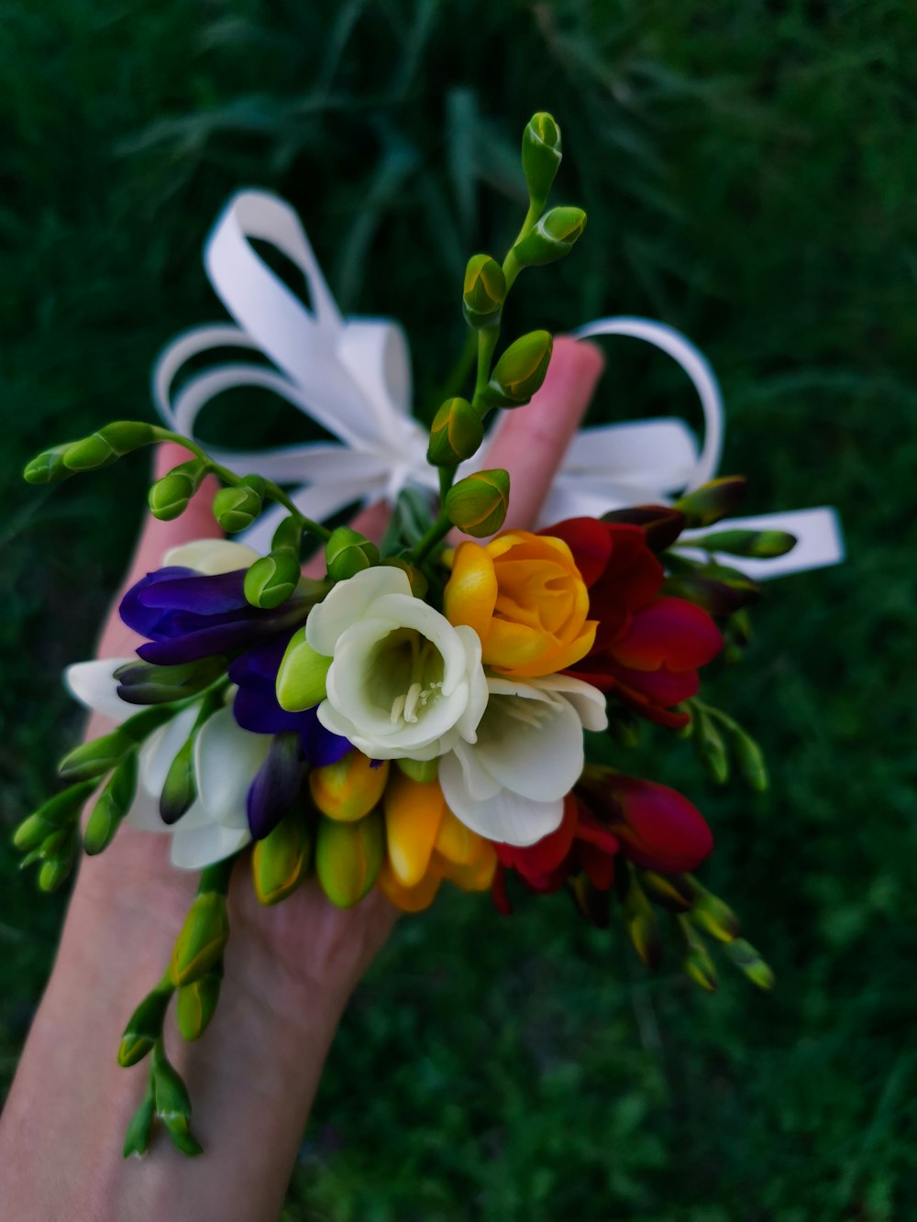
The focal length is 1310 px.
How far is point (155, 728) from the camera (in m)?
0.290
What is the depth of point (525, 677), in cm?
26.3
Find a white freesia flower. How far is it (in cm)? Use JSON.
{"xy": [212, 767], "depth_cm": 28.0}
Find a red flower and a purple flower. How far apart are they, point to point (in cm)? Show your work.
Red flower: at (636, 621), depth ≈ 28.1 cm
Purple flower: at (201, 616), depth ≈ 26.5 cm
Offset across the image ≈ 9.0 cm
Depth offset = 28.1 - 26.5 = 1.6 cm
Total distance = √(offset across the image² + depth offset²) = √(9.0² + 1.6²) = 9.1 cm
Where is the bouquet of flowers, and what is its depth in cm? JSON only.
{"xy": [411, 642], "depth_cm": 27.8}
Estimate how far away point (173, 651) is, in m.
0.262
